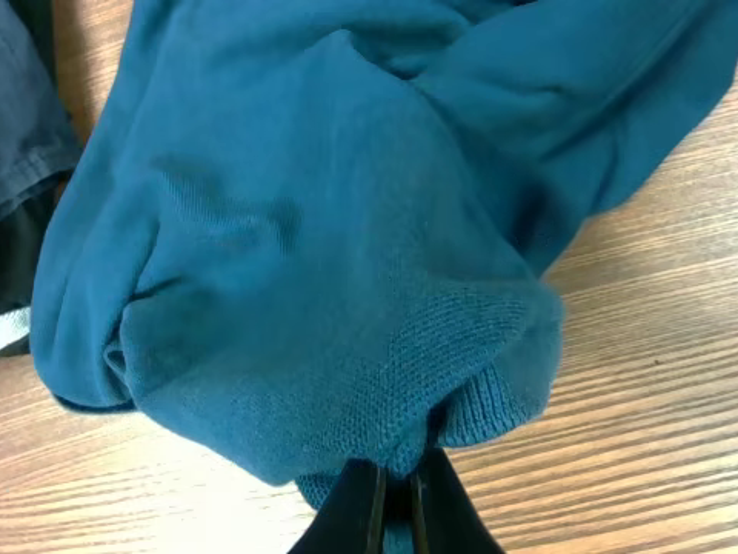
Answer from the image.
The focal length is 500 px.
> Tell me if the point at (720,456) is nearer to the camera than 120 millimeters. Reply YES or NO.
NO
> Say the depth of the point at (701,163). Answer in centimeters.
27.5
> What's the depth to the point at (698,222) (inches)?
10.8
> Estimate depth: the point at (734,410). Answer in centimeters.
27.1
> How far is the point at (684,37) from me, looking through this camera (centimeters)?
26.4
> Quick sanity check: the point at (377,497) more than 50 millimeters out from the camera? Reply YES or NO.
YES
